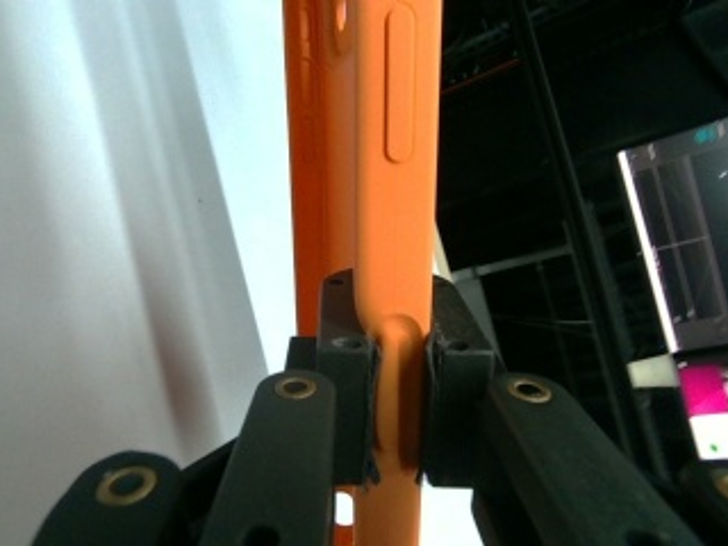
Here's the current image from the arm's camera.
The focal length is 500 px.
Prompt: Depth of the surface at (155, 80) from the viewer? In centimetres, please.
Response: Approximately 17.2 cm.

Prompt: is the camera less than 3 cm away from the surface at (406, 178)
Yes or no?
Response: no

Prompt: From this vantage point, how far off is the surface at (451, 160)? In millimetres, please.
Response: Roughly 1469 mm from the viewpoint.

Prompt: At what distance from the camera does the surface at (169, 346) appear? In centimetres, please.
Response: The camera is 15.1 cm from the surface at (169, 346).

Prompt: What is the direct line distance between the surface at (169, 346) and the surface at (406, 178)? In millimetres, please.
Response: I get 109 mm.

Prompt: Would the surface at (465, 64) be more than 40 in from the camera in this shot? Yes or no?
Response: yes

